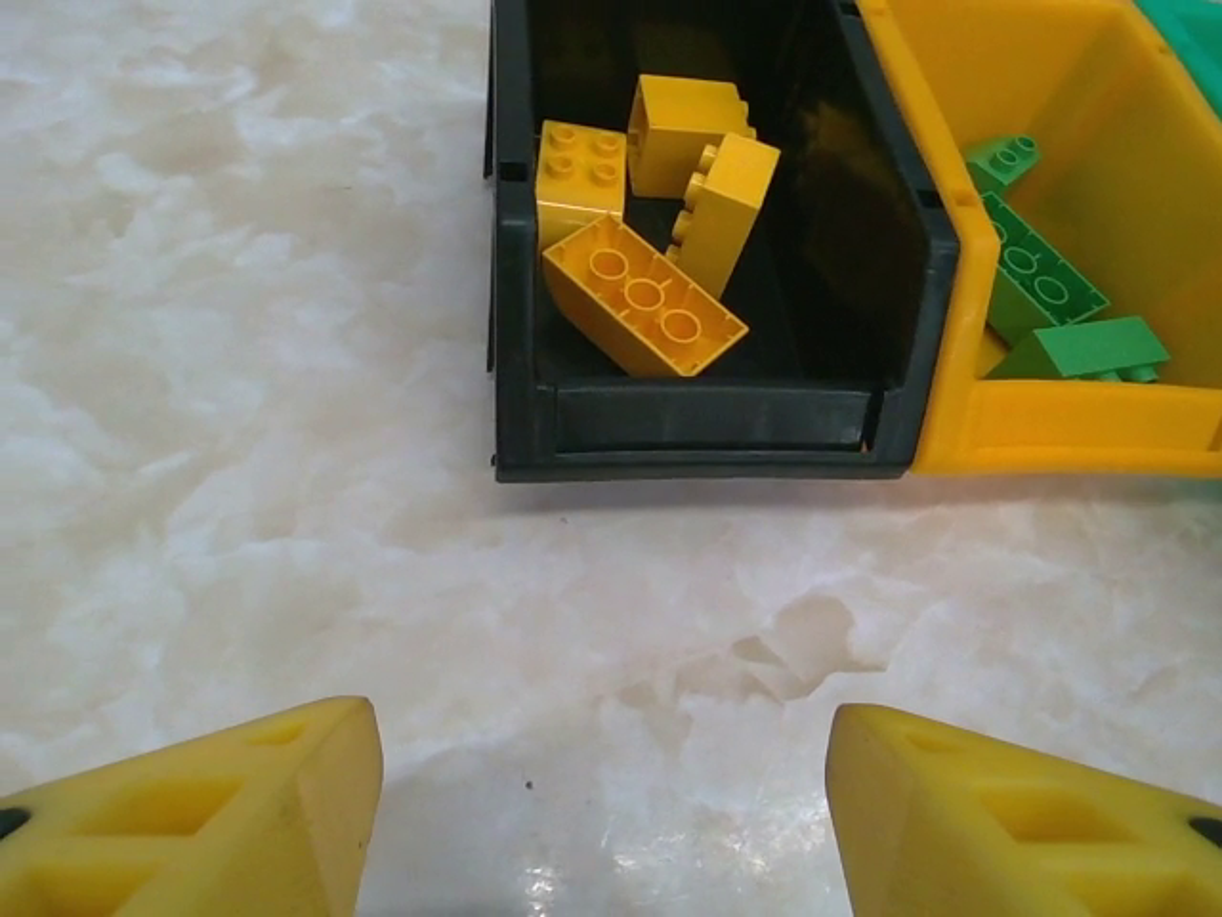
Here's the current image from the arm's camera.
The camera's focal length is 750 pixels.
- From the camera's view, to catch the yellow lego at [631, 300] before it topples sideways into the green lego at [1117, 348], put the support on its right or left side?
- Right
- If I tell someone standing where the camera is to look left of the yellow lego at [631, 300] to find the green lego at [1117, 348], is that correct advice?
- No
